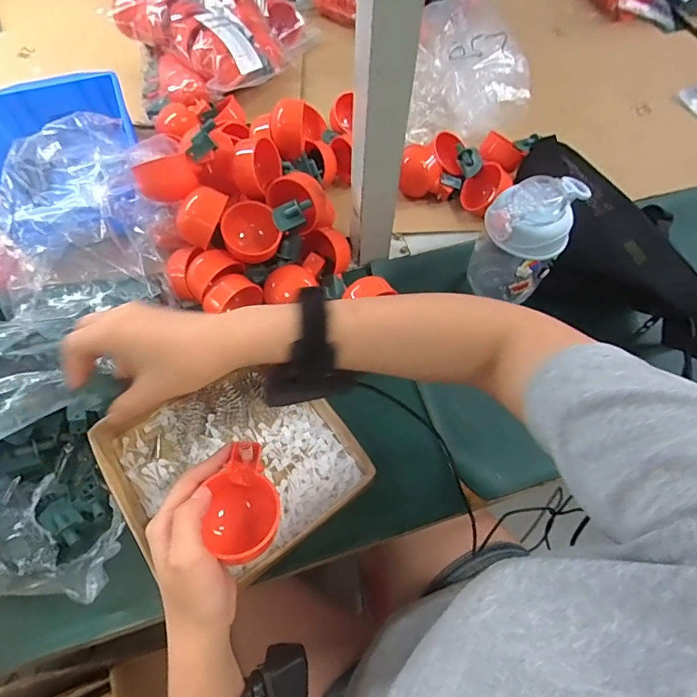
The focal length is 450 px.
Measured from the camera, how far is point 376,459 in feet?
1.362

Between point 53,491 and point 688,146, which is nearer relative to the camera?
point 53,491

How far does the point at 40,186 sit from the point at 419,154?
16.44 inches

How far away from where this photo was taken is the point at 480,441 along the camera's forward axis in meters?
0.452

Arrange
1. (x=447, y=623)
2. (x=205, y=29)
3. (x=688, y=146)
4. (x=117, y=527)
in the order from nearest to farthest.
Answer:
(x=447, y=623) → (x=117, y=527) → (x=205, y=29) → (x=688, y=146)

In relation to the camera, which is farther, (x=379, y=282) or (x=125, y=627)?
(x=379, y=282)

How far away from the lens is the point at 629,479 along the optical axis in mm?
223

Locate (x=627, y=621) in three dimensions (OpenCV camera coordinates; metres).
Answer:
(0.127, 0.123, 0.205)

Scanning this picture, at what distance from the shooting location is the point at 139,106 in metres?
0.714

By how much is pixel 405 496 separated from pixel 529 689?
21.4 cm

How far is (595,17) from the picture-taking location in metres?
0.898

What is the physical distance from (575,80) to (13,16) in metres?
1.057

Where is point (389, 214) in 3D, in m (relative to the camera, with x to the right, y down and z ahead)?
(0.046, -0.150, 0.507)

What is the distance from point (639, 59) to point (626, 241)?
512 millimetres

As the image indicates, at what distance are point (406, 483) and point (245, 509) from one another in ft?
0.487

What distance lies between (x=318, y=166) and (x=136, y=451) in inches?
15.74

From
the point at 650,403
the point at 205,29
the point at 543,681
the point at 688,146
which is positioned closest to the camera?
the point at 543,681

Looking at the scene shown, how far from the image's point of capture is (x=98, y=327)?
1.011 ft

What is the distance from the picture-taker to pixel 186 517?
0.970 ft

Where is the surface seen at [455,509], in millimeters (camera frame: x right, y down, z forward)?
(99, 149, 420)

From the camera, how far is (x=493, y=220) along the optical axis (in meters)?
0.433

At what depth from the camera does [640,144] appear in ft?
2.684

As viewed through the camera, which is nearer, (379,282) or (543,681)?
(543,681)
